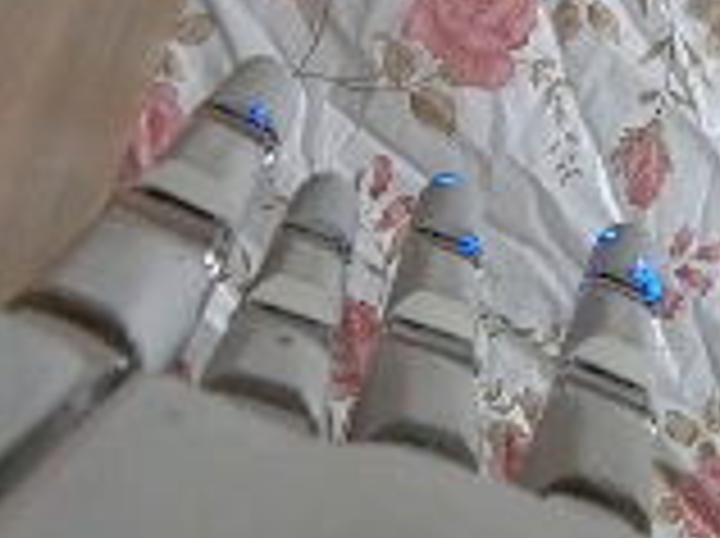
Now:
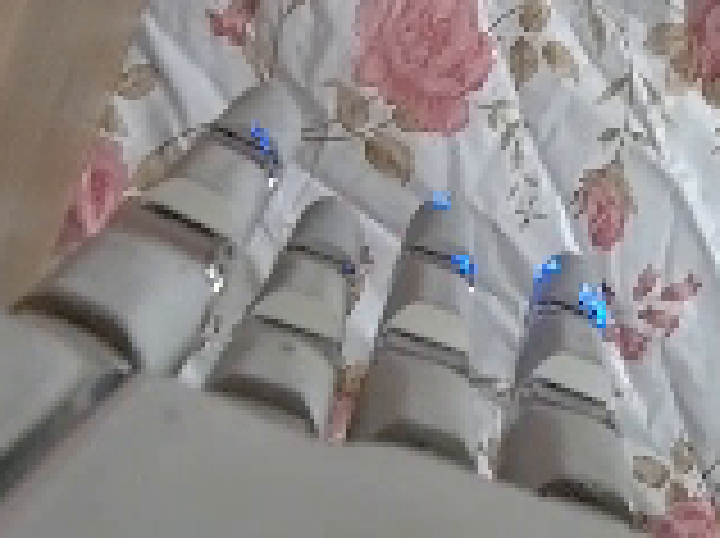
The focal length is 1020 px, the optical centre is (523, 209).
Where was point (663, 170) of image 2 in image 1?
[701, 133]
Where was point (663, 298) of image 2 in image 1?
[698, 258]
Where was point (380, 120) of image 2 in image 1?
[426, 74]
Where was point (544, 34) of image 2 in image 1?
out of view
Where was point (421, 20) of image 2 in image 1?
out of view
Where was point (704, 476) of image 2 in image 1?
out of view
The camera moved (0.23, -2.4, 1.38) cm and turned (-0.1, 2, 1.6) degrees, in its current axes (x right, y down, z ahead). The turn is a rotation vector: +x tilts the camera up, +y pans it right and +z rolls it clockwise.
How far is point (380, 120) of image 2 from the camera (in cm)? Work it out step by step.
Match in image 1: (426, 74)
Lens distortion: small, but non-square pixels can throw off triangulation
Estimated depth: about 54.8 cm
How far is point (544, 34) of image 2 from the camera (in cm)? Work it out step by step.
Match in image 1: out of view, so can't triangulate
Estimated depth: about 56.6 cm
